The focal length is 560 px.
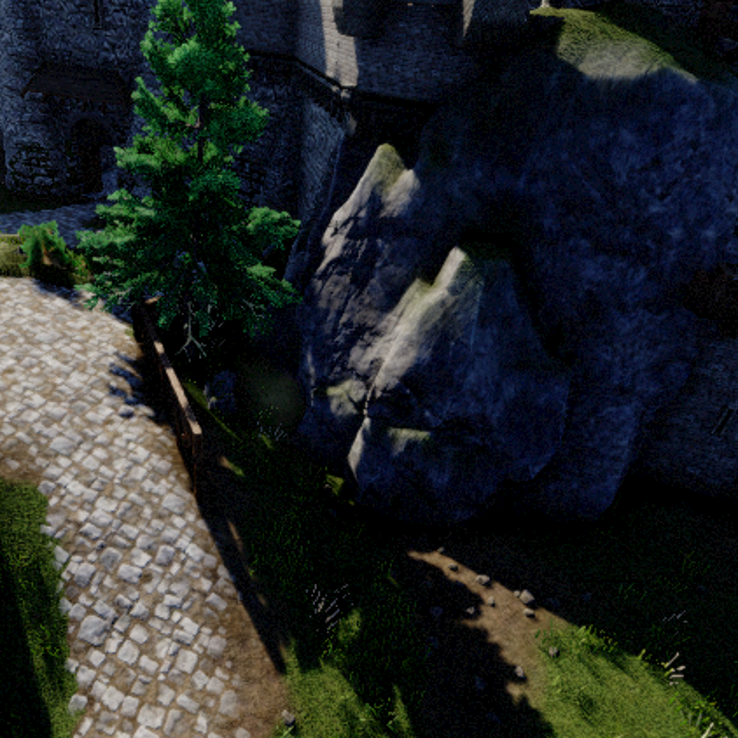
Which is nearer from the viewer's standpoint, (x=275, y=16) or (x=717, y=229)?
(x=717, y=229)

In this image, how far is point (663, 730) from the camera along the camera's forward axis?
10.6 m

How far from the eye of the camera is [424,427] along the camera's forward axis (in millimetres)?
13246

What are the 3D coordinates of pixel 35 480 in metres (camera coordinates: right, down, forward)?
(-6.84, 2.29, 10.66)

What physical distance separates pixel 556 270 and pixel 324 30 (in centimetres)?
1171

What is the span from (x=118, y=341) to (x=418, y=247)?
8.55 m

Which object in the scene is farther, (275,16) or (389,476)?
(275,16)

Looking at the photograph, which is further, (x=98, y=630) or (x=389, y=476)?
(x=389, y=476)

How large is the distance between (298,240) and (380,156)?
513cm

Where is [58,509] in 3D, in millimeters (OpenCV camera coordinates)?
(-6205, 2820, 10447)

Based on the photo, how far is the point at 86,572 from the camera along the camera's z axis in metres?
9.91

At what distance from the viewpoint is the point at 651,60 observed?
42.2 ft

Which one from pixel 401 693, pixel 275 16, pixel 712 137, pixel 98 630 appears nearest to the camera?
pixel 98 630

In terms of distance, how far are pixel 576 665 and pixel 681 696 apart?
182 centimetres

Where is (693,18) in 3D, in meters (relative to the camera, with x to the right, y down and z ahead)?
(7.98, -8.79, 15.22)

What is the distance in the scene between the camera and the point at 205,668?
9.47 meters

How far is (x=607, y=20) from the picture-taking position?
13703mm

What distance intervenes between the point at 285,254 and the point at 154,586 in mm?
16247

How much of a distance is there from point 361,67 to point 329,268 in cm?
553

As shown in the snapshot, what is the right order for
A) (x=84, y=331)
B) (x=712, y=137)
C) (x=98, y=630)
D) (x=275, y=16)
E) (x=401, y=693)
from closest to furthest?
1. (x=98, y=630)
2. (x=401, y=693)
3. (x=712, y=137)
4. (x=84, y=331)
5. (x=275, y=16)

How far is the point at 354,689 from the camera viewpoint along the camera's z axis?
10182 mm

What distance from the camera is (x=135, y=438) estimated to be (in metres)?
12.3

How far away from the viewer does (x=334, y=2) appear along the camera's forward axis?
14.7 metres
